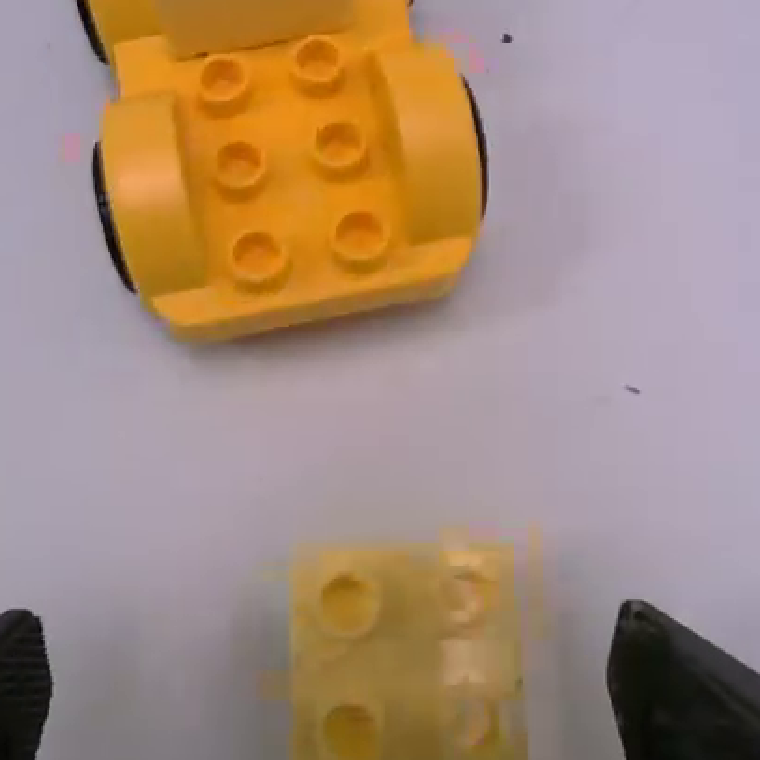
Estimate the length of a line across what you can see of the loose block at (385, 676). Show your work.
True span ≈ 3.0 cm
Opposite edges: (290, 676), (521, 676)
Span in the image = 521 − 290 = 231 px
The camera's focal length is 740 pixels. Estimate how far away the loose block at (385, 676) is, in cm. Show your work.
Distance = focal length × true span ÷ span in the image = 740 × 3.0 ÷ 231 = 9.6 cm
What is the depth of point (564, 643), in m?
0.118
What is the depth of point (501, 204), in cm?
13.8
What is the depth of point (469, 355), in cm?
13.0
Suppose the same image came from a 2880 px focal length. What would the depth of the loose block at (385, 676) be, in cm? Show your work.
Distance = focal length × true span ÷ span in the image = 2880 × 3.0 ÷ 231 = 37.4 cm
